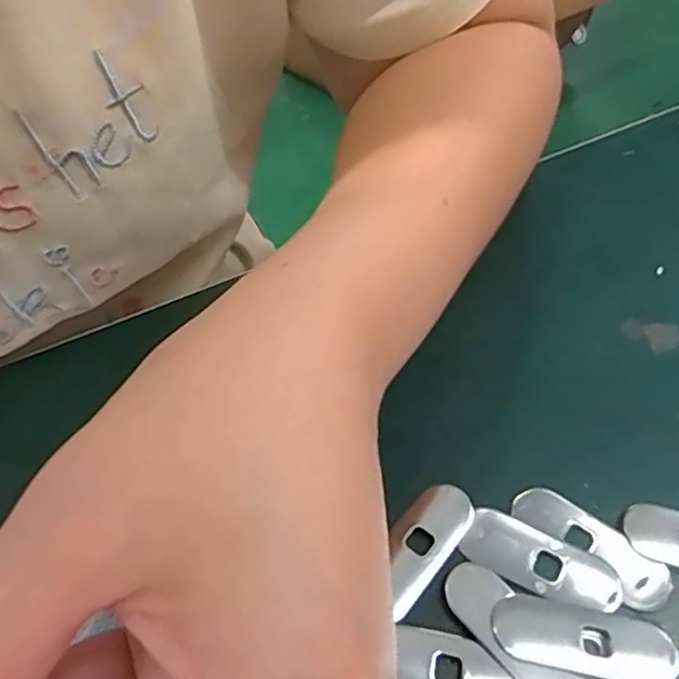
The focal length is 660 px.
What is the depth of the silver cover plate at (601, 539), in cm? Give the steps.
Opposite edges: (518, 493), (666, 601)
Physical size ~ 5.8 cm
Apparent size = sqrt((666 - 518)**2 + (601 - 493)**2) = 183 px
Distance from the camera = focal length * physical size / apparent size = 660 * 5.8 / 183 = 20.9 cm
